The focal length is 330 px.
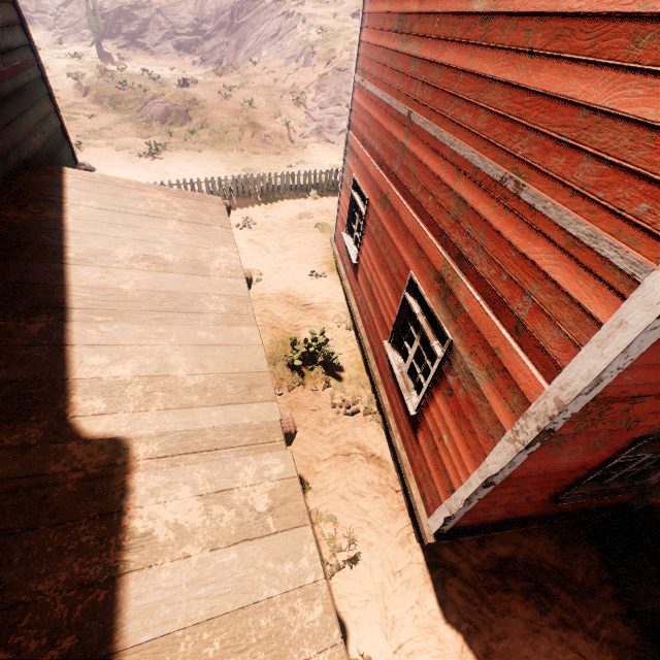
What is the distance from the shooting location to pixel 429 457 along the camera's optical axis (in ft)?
14.6

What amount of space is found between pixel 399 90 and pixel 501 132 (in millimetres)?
2851

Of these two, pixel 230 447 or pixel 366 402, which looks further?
pixel 366 402

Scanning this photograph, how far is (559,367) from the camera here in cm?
242

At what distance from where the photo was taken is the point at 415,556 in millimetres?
5023

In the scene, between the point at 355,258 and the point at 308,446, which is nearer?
the point at 308,446

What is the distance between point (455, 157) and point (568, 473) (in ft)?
12.0

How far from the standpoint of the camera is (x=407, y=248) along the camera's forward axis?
492 centimetres

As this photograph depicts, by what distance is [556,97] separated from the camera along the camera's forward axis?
2359 mm

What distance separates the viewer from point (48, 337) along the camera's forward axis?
2.30 metres

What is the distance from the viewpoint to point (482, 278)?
10.7 ft

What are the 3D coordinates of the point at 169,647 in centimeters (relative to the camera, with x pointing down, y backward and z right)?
(133, -139, -67)

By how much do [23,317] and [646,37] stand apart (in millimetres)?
4260

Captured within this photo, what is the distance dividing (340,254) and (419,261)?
4.98m

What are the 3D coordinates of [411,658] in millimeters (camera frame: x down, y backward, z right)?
(4199, -4219, 1048)

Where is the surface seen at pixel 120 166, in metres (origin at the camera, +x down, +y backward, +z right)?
(-7.07, -14.27, -9.07)

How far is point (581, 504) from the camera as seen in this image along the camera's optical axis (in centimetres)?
463

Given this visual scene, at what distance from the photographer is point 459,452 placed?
374 cm

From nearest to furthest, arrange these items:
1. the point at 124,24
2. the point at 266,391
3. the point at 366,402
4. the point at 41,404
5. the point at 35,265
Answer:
the point at 41,404
the point at 266,391
the point at 35,265
the point at 366,402
the point at 124,24

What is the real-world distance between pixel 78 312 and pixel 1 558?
1689 millimetres

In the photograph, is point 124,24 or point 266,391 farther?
point 124,24

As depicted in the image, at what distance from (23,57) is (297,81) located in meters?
20.6

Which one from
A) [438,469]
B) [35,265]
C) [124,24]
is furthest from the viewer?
[124,24]
